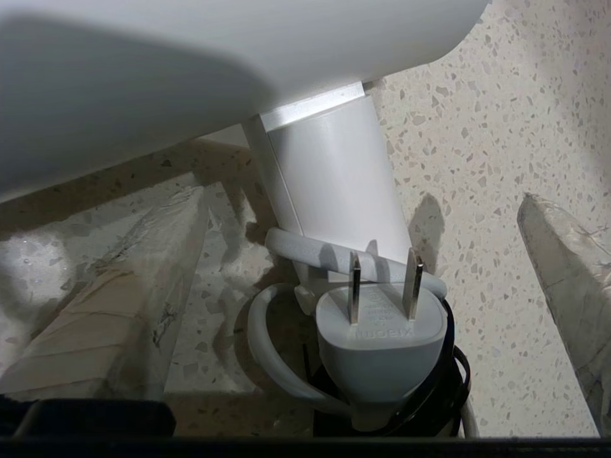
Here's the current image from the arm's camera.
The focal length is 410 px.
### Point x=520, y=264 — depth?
0.185 meters

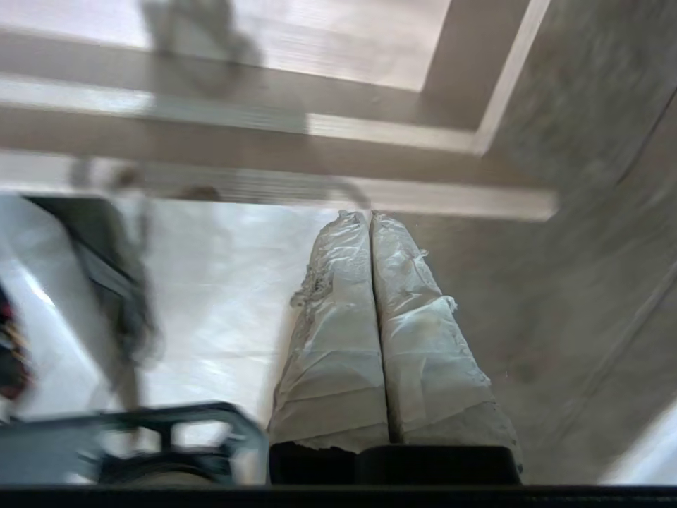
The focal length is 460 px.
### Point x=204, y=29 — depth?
0.399 meters

